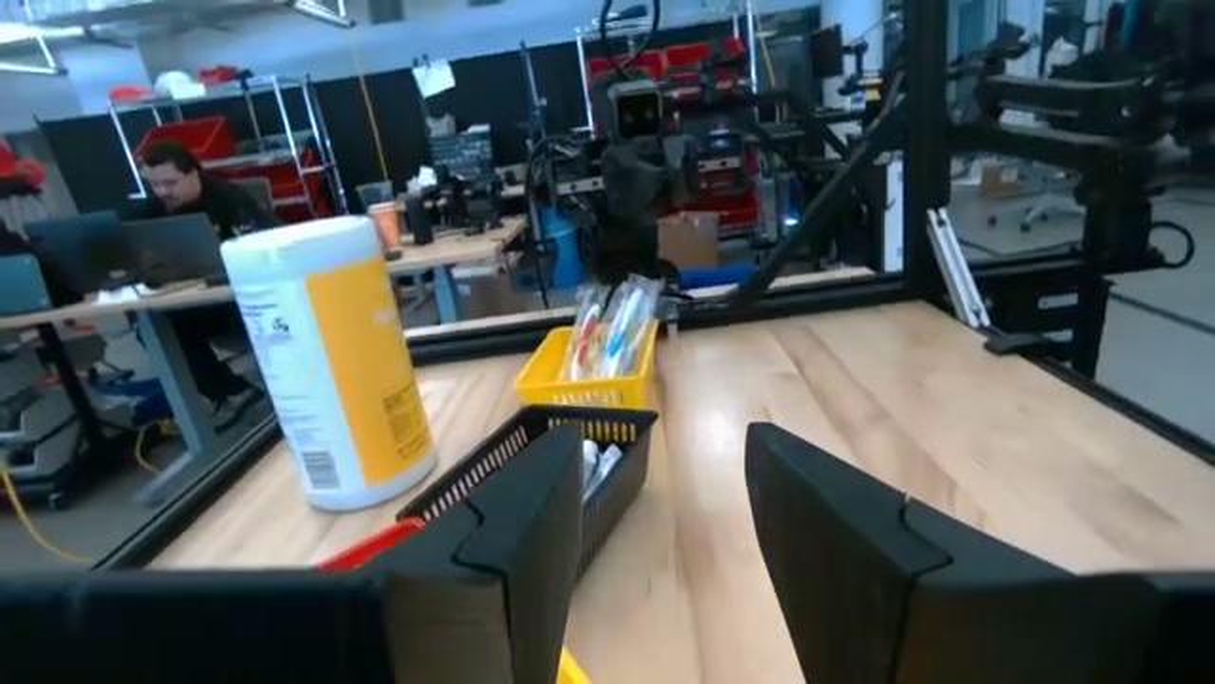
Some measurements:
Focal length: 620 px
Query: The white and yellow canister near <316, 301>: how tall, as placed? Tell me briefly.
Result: Its top is 0.206 metres up.
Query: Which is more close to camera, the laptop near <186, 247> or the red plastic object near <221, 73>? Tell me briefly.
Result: I'd say the laptop.
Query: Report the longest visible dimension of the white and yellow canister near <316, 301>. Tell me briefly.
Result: 0.214 metres, roughly.
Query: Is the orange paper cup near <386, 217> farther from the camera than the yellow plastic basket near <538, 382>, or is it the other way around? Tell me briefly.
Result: The orange paper cup lies farther out.
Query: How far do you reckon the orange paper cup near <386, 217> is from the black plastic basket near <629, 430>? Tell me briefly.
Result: About 2.078 metres, straight-line.
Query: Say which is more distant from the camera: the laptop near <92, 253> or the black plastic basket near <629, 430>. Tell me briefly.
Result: The laptop is deeper.
